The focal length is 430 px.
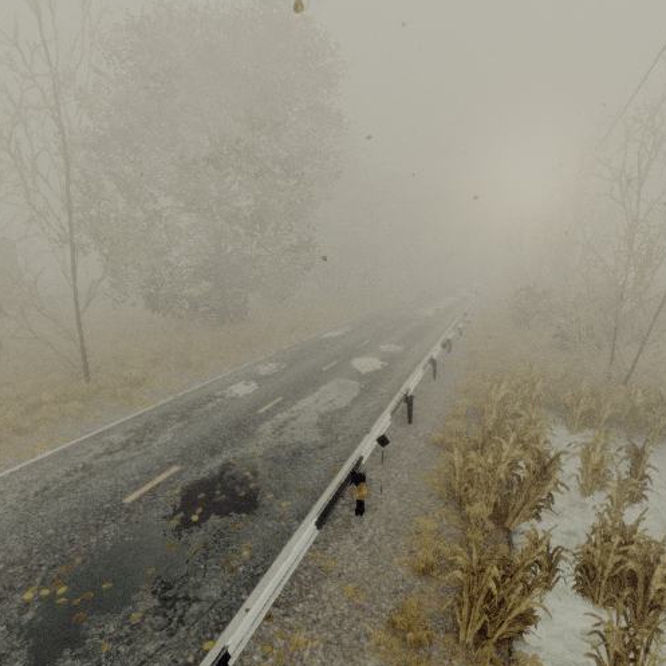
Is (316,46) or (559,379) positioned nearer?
(559,379)

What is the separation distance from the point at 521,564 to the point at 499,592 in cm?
53

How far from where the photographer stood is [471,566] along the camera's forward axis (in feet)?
18.9

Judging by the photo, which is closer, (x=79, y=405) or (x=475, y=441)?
(x=475, y=441)

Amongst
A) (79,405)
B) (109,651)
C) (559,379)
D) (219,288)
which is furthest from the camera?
(219,288)

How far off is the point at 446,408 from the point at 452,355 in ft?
25.2

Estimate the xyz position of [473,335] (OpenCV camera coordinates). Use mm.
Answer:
(8072, 149, 23923)

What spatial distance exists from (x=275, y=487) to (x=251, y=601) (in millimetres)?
3023

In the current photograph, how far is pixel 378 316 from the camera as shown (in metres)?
32.4

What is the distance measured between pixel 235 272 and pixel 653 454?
24985mm

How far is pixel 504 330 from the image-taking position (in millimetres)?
27956

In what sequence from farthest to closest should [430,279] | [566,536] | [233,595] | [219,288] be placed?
[430,279]
[219,288]
[566,536]
[233,595]

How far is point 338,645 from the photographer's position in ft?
19.8

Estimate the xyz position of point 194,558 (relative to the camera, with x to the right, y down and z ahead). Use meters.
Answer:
(-2.31, 3.81, 7.46)

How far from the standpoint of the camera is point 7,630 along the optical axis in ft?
20.0

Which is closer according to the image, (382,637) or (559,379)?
(382,637)

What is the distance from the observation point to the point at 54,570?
7177mm

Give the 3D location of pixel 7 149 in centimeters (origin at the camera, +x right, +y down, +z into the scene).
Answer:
(-1061, -603, 1473)

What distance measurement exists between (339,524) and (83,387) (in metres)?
11.1

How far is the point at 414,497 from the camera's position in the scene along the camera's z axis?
31.2 ft

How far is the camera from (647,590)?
6124 millimetres
